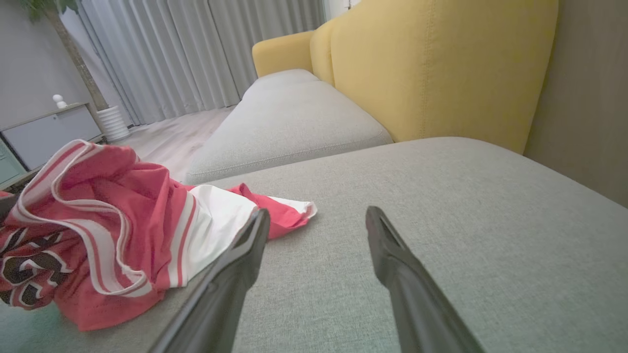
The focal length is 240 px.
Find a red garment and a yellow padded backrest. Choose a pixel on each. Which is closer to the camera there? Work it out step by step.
Red garment: at (103, 216), depth ~ 20.2 cm
Yellow padded backrest: at (439, 60), depth ~ 47.4 cm
Comparison: 20.2 < 47.4
Answer: red garment
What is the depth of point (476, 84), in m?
0.492
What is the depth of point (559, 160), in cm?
52.7
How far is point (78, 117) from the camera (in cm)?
220.6
